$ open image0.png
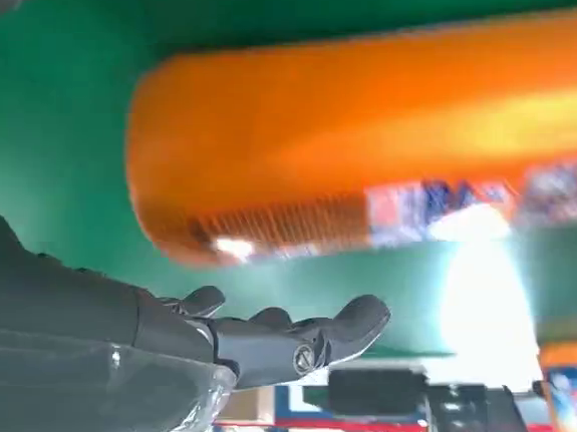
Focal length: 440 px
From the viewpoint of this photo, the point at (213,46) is 19.0 cm away.
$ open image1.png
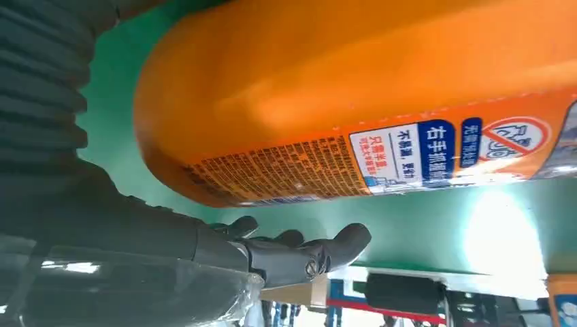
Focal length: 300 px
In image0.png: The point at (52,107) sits 22.3 cm from the camera.
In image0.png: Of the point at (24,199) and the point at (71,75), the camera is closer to the point at (71,75).
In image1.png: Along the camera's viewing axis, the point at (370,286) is 97.1 cm out.
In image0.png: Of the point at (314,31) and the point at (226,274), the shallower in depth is the point at (314,31).
